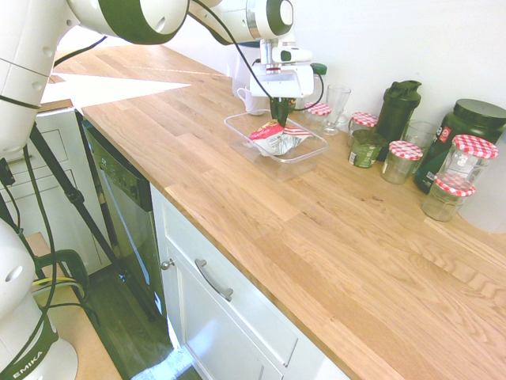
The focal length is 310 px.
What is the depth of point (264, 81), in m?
0.798
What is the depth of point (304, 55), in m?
0.698
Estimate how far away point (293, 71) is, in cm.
71.2
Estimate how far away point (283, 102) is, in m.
0.777
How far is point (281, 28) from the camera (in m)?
0.644
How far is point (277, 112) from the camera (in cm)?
79.8
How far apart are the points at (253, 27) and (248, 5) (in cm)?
4.1
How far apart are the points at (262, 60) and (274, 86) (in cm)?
6.8
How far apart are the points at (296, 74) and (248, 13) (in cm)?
16.4
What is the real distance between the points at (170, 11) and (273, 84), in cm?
48.2
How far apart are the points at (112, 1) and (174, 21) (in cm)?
6.5
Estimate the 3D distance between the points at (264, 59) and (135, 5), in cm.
48.8
